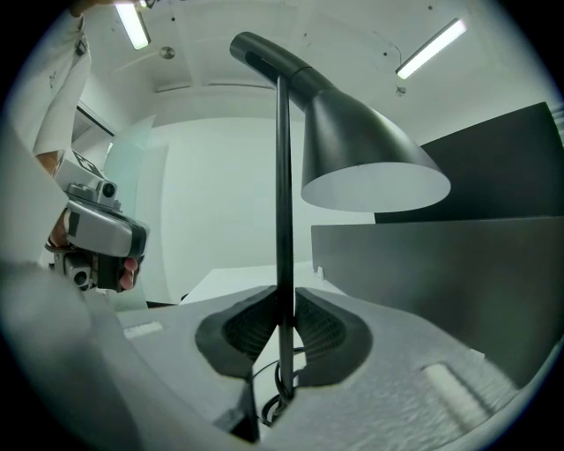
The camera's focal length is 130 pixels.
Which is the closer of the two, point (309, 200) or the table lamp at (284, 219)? table lamp at (284, 219)
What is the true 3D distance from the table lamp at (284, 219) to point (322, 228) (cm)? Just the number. 51.7
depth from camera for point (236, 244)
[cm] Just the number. 138.2
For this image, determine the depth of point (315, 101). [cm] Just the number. 9.7
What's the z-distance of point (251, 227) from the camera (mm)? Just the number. 1427
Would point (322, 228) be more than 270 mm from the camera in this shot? yes
